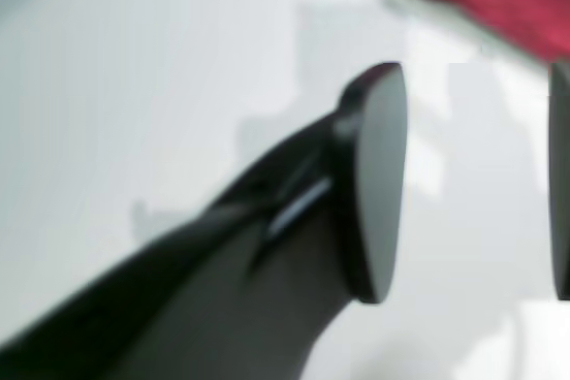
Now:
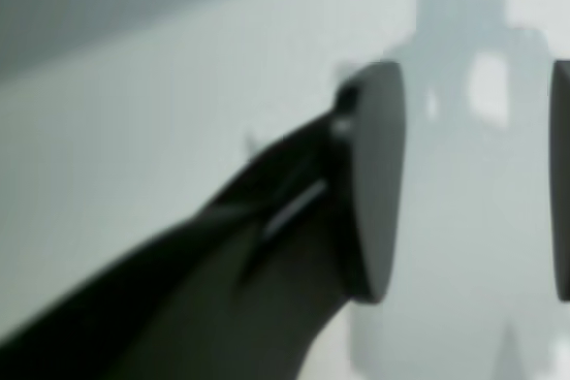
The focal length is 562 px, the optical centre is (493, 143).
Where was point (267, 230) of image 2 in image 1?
on the gripper
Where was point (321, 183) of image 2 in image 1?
on the gripper
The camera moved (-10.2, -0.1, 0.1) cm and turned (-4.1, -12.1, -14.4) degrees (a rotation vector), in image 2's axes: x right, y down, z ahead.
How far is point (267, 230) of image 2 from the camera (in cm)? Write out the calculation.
Same point in image 1: it moves with the camera, so can't triangulate
Depth by eye ≈ 7.5 cm
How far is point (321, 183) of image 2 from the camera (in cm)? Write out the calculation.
Same point in image 1: it moves with the camera, so can't triangulate
Depth by eye ≈ 8.7 cm
